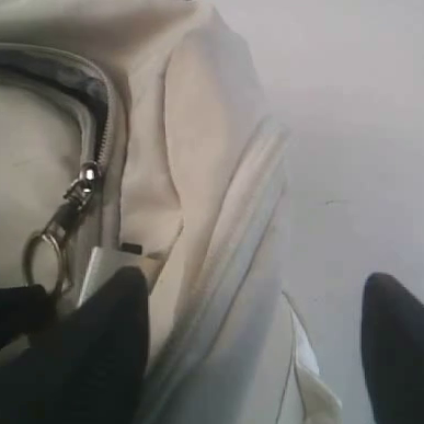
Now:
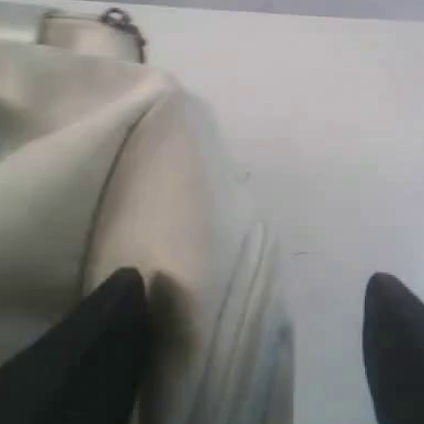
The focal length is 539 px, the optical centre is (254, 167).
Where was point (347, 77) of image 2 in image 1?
[381, 48]
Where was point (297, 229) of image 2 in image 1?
[327, 181]
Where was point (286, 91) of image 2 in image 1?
[322, 60]
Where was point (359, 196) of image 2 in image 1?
[387, 154]
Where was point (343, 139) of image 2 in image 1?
[374, 104]
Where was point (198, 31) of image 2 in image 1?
[242, 6]
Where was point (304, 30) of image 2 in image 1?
[341, 5]
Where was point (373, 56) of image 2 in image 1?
[407, 29]
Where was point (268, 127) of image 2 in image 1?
[304, 92]
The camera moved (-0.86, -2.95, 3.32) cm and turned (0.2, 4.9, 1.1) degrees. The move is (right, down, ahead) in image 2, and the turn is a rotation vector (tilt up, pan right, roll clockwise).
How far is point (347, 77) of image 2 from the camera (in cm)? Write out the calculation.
In image 1: (381, 48)
Lens distortion: small
With the camera's turn undone = (381, 48) rotated by (-0.2, -4.9, -1.1) degrees = (331, 50)
Parallax in y = 50 − 77 = -27 px
Pixels from centre = 50 − 167 = -117 px
Depth = (focal length × move down − pixels from centre × move ahead) / parallax = (539 × (-2.95) − (-117) × 3.32) / (-27) = (-1590.05 − (-388.44)) / (-27) = -1201.61 / (-27) = 44.5 cm
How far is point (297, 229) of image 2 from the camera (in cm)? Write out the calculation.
In image 1: (327, 181)
Lens distortion: small
With the camera's turn undone = (327, 181) rotated by (-0.2, -4.9, -1.1) degrees = (281, 182)
Parallax in y = 182 − 229 = -47 px
Pixels from centre = 182 − 167 = 15 px
Depth = (focal length × move down − pixels from centre × move ahead) / parallax = (539 × (-2.95) − 15 × 3.32) / (-47) = (-1590.05 − 49.8) / (-47) = -1639.85 / (-47) = 34.9 cm
